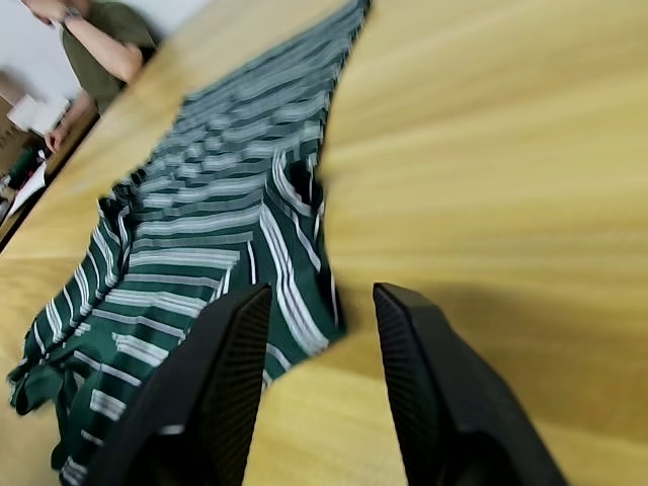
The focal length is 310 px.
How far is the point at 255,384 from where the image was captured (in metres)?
0.083

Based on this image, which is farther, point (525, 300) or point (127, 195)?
point (127, 195)

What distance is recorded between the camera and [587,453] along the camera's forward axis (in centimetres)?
7.9

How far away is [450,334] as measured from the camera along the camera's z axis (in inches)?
2.70

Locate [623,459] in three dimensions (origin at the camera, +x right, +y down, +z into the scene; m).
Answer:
(0.075, 0.049, 0.074)

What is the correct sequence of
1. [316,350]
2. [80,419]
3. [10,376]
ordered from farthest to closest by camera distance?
[10,376], [80,419], [316,350]

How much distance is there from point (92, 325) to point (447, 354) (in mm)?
294

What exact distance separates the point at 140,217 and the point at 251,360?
0.298 meters

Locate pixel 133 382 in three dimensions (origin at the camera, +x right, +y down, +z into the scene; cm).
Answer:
(-11.7, 7.2, 18.8)

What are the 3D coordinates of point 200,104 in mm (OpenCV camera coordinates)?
(-165, -211, 409)

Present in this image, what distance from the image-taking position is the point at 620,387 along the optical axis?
3.19 inches

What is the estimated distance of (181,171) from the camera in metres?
0.326

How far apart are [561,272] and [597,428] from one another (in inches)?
1.79

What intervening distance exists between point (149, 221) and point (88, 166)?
1.610ft

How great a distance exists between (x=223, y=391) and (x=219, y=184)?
0.231m

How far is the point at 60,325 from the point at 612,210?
38.1 cm

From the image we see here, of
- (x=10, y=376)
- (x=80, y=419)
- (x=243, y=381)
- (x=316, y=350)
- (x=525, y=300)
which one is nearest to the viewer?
(x=243, y=381)

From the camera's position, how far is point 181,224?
0.863ft

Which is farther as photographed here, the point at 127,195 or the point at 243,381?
the point at 127,195

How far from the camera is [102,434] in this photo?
174 millimetres

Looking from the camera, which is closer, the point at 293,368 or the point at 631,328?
the point at 631,328

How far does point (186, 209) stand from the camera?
27.3cm

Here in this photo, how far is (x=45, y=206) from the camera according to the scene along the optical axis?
70.1 cm
